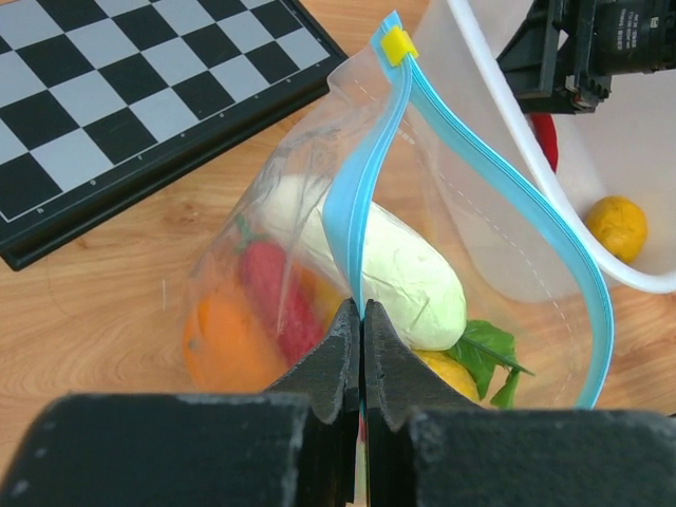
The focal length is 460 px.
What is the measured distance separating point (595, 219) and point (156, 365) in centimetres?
44.3

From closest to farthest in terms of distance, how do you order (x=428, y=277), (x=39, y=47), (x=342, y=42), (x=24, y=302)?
(x=428, y=277) → (x=24, y=302) → (x=39, y=47) → (x=342, y=42)

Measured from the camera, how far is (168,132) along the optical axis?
0.344m

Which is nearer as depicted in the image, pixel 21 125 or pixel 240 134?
pixel 21 125

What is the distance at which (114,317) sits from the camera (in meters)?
0.326

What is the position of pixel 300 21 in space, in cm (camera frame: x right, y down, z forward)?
(-3.4, -21.3, 42.2)

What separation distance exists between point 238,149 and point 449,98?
0.612 ft

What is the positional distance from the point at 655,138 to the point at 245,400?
578 mm

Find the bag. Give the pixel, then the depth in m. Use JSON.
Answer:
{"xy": [260, 243], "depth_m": 0.212}

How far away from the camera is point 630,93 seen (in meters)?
0.489

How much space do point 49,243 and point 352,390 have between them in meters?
0.315

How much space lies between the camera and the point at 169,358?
0.328 meters

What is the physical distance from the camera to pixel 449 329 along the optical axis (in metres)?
0.216

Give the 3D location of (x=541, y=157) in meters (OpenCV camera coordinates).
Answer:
(0.139, -0.065, 0.302)

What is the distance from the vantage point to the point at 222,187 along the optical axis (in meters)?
0.383

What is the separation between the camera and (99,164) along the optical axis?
32.1 centimetres

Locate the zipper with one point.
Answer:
(503, 180)

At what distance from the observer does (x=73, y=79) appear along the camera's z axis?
13.16 inches

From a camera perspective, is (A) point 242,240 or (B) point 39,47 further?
(B) point 39,47
